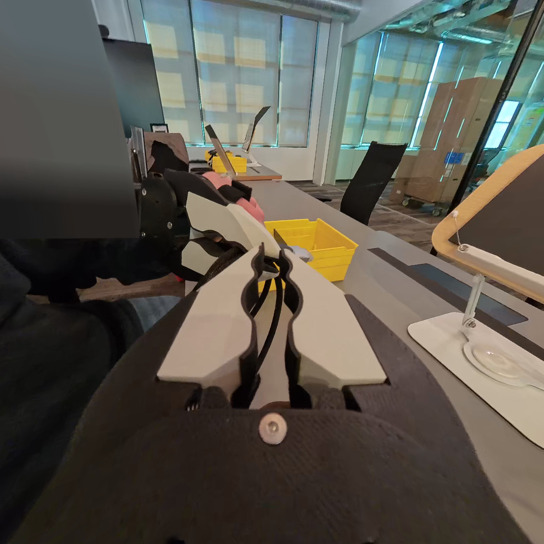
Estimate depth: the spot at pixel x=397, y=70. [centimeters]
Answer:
450.4 cm
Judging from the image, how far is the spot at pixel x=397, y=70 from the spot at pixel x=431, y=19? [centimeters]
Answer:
81.5 cm
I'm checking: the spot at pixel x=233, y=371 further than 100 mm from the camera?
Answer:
no
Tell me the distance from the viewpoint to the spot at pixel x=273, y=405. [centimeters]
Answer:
31.2 cm
